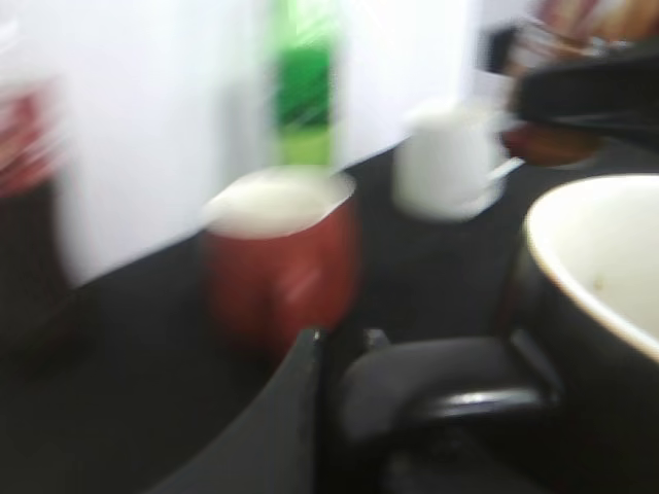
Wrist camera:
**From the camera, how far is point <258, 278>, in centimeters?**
27.0 centimeters.

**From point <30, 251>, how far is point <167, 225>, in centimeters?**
16.6 centimeters.

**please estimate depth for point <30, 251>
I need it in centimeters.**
27.2 centimeters.

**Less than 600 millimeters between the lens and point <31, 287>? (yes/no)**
Yes.

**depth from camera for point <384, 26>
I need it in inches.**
23.0 inches.

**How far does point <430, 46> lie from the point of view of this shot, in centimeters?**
67.6 centimeters.

